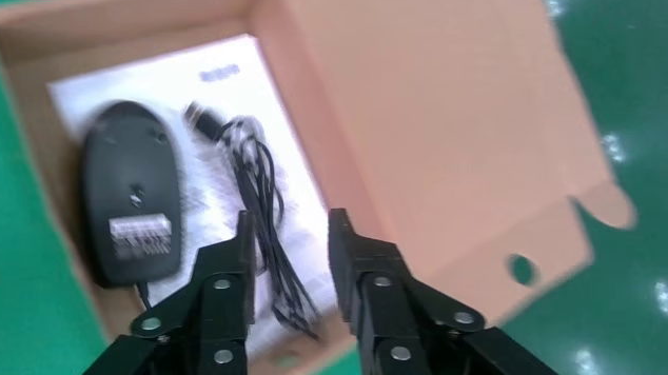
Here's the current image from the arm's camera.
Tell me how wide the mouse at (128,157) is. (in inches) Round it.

roughly 2 inches

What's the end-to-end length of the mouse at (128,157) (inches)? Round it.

roughly 4 inches

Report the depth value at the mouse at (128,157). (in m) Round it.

roughly 0.28 metres

